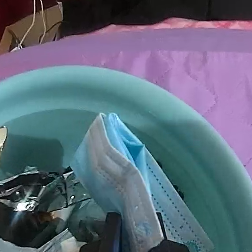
* **distance between the spot at x=62, y=185 and the blue mask at x=133, y=180:** 84 millimeters
* **distance between the spot at x=247, y=117 and the spot at x=177, y=37:** 123 millimeters
* **distance between the spot at x=189, y=129 and the spot at x=242, y=198:** 45 millimeters
* **distance between the spot at x=145, y=6 and the spot at x=177, y=57:** 359 millimeters
* **distance from camera to the spot at x=247, y=117:** 228 millimeters
* **the blue mask at x=133, y=180 camera range:** 117 millimeters
* **further back: the spot at x=189, y=129 or the spot at x=177, y=57:** The spot at x=177, y=57
